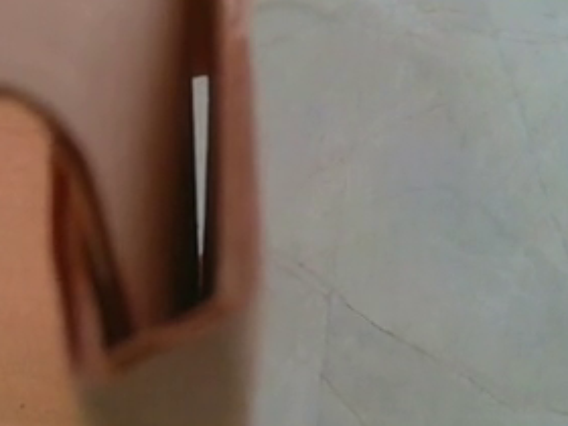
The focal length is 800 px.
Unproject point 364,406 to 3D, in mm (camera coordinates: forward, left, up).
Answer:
(167, -16, -39)

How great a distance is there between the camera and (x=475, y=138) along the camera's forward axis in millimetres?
189

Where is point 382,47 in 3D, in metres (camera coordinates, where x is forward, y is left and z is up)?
(0.189, -0.022, 0.038)

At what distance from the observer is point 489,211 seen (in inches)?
7.29

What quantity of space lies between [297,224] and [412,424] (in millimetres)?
47

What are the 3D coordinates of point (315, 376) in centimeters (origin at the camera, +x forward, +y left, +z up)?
(16.6, -0.6, -3.3)

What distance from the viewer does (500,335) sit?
0.178 m

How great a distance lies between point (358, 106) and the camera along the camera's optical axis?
184mm

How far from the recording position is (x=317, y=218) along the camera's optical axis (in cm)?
17.4

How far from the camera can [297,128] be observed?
0.178 meters

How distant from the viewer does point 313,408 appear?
164 mm

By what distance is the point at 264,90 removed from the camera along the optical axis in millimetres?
179

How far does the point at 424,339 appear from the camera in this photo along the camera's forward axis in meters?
0.174
